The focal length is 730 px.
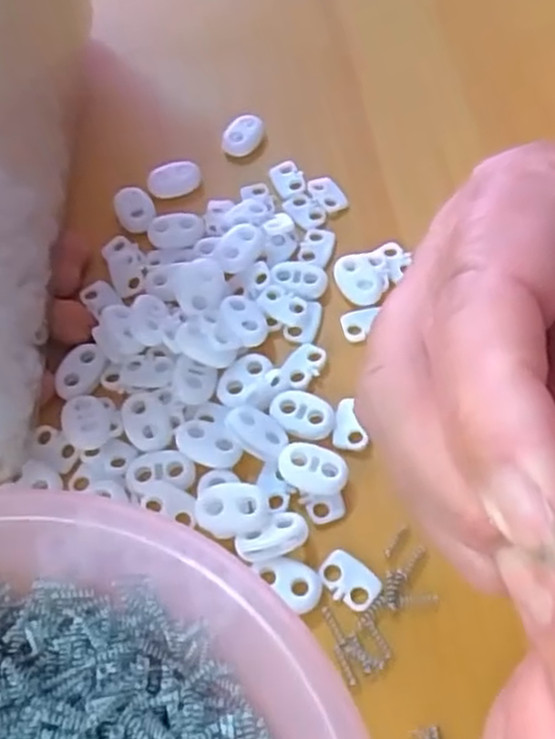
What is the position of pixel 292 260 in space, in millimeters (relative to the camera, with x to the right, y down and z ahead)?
(6, -42, 277)

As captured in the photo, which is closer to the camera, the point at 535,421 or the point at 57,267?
the point at 535,421

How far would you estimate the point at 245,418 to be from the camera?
23.6cm

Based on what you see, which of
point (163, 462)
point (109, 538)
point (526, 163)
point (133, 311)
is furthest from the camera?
point (133, 311)

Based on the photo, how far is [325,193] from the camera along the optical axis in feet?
0.961

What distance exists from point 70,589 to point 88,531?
0.069 feet

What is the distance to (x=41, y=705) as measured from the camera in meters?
0.195

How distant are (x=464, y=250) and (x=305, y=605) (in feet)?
0.429

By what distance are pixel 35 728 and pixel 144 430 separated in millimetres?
90

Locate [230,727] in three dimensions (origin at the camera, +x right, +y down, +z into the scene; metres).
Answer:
(-0.012, 0.091, 0.189)

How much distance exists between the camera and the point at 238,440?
235mm

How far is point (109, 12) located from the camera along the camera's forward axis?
427 mm

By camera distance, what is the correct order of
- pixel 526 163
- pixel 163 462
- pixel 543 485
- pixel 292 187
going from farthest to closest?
1. pixel 292 187
2. pixel 163 462
3. pixel 526 163
4. pixel 543 485

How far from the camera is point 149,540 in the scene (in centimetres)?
19.5

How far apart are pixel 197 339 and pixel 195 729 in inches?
4.69

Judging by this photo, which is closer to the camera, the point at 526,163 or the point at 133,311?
the point at 526,163

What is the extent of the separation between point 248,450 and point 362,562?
0.163ft

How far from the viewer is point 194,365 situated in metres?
0.250

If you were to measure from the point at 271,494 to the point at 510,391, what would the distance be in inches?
5.48

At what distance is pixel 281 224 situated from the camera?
0.919ft

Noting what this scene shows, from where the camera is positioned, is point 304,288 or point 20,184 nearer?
point 304,288

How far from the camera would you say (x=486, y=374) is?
10.5cm

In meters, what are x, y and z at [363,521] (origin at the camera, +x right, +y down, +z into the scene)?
(0.027, 0.048, 0.229)
